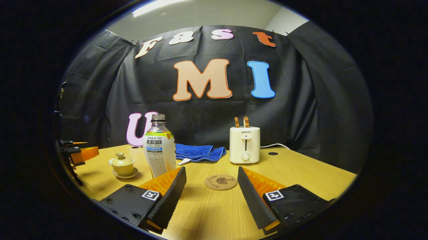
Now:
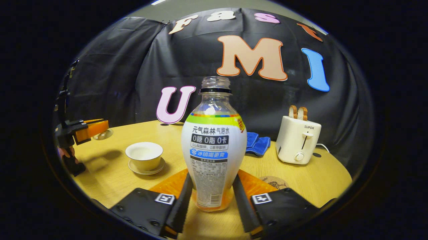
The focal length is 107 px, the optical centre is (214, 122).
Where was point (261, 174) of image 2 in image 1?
[213, 174]
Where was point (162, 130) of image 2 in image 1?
[133, 151]
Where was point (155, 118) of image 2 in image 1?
[126, 142]
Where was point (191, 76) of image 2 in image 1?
[153, 102]
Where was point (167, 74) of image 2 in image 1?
[132, 101]
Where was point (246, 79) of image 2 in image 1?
[197, 101]
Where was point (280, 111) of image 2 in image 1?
[229, 123]
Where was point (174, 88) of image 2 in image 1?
[140, 114]
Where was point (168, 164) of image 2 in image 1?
[140, 172]
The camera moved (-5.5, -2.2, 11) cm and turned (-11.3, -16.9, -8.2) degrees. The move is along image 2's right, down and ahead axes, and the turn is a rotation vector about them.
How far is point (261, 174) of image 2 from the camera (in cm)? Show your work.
Match in image 1: (213, 174)
Lens distortion: too large to triangulate
Depth by eye: about 24.1 cm
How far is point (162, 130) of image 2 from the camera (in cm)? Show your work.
Match in image 1: (133, 151)
Lens distortion: too large to triangulate
Depth by eye: about 57.9 cm
